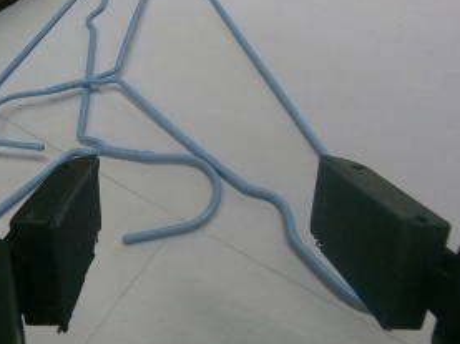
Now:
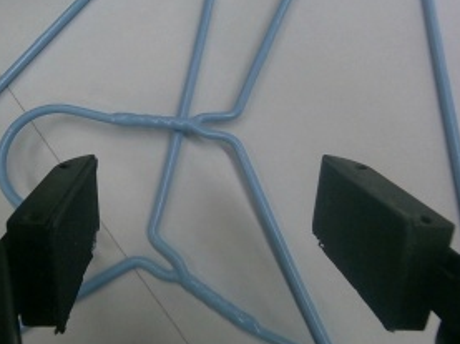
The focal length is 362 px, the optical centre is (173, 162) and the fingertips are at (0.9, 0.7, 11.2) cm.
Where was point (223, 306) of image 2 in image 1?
[131, 154]
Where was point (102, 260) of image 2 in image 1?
[49, 158]
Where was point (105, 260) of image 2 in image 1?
[52, 158]
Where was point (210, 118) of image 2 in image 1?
[104, 75]
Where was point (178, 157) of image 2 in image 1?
[89, 99]
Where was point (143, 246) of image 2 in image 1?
[74, 145]
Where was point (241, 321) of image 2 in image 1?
[143, 156]
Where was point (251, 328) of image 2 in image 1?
[150, 157]
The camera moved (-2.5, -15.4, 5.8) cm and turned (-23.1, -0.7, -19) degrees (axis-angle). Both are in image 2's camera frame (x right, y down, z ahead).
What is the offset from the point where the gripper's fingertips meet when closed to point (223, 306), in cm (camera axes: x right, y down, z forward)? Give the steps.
Match in image 1: (131, 154)
Lens distortion: small
Corrected for the turn = (131, 154) rotated by (23.1, 0.7, 19) degrees = (163, -14)
Parallax in y = -14 − 306 = -320 px
Pixels from centre = -14 − 162 = -176 px
Depth = (focal length × move down − pixels from centre × move ahead) / parallax = (362 × (-15.4) − (-176) × 5.8) / (-320) = (-5574.8 − (-1020.8)) / (-320) = -4554 / (-320) = 14.2 cm
Right of the camera = (x − centre x) × depth / focal length = (223 − 173) × 14.2 / 362 = 2.0 cm
Down from the camera = (y − centre y) × depth / focal length = (306 − 162) × 14.2 / 362 = 5.6 cm
From the fingertips = (right, down, depth) − fingertips = (2.0, 5.6, 14.2) − (0.9, 0.7, 11.2) = (1.1, 4.9, 3.0) cm
Between the fingers? no
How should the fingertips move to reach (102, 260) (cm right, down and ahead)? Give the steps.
Match in image 1: (49, 158)
Lens distortion: small
Corrected for the turn = (49, 158) rotated by (23.1, 0.7, 19) degrees = (75, -40)
Parallax in y = -40 − 260 = -300 px
Pixels from centre = -40 − 162 = -202 px
Depth = (focal length × move down − pixels from centre × move ahead) / parallax = (362 × (-15.4) − (-202) × 5.8) / (-300) = (-5574.8 − (-1171.6)) / (-300) = -4403.2 / (-300) = 14.7 cm
Right of the camera = (x − centre x) × depth / focal length = (102 − 173) × 14.7 / 362 = -2.9 cm
Down from the camera = (y − centre y) × depth / focal length = (260 − 162) × 14.7 / 362 = 4.0 cm
From the fingertips = (right, down, depth) − fingertips = (-2.9, 4.0, 14.7) − (0.9, 0.7, 11.2) = (-3.8, 3.3, 3.5) cm
Between the fingers? no
